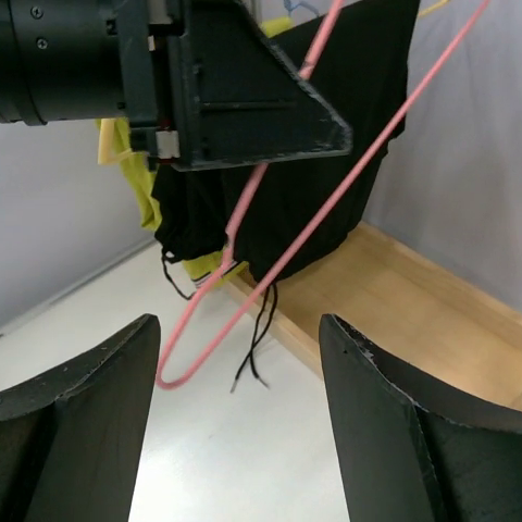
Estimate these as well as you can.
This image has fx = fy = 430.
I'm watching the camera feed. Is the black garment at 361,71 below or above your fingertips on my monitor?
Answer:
above
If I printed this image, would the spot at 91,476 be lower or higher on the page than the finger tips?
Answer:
lower
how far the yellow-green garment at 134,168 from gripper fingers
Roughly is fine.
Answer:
401 mm
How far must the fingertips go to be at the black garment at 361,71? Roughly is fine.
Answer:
334 mm
